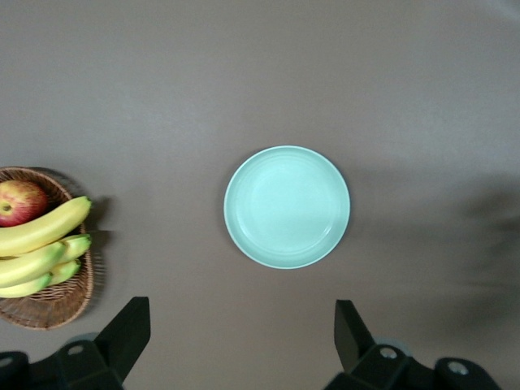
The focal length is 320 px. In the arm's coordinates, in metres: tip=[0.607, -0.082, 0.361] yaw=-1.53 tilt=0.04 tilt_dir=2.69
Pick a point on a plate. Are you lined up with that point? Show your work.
Plate: pixel (288, 199)
Spot straight below the gripper: (260, 209)
Error right in the picture ≈ 0.046 m
Error up in the picture ≈ 0.016 m
Picture right, in the arm's axes = (cos(yaw), sin(yaw)) = (cos(-1.53), sin(-1.53)) = (0.041, -0.999)
Picture up, in the arm's axes = (-sin(yaw), cos(yaw)) = (0.999, 0.041)
Move = error right × picture right + error up × picture up = 0.046 × (0.041, -0.999) + 0.016 × (0.999, 0.041) = (0.018, -0.045) m
Target = tip + move = (0.607, -0.082) + (0.018, -0.045) = (0.625, -0.127) m
Length of the move = √(0.018² + (-0.045)²) = 0.048 m
Lined up (within 0.02 m)? 0.048 ≥ 0.02, so no
